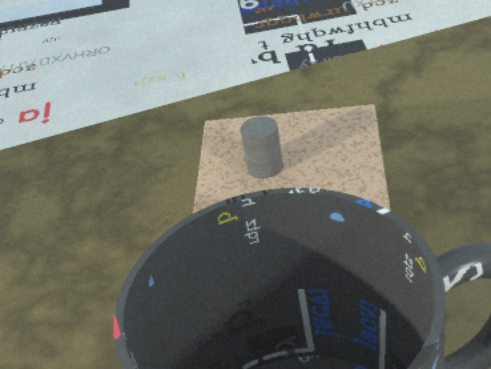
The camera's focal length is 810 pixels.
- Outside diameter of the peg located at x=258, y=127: 0.5 inches
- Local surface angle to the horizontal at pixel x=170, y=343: 89 degrees
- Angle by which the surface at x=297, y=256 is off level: 89 degrees
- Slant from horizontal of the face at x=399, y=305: 89 degrees
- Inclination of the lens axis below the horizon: 39 degrees
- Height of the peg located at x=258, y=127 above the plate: 0.7 inches
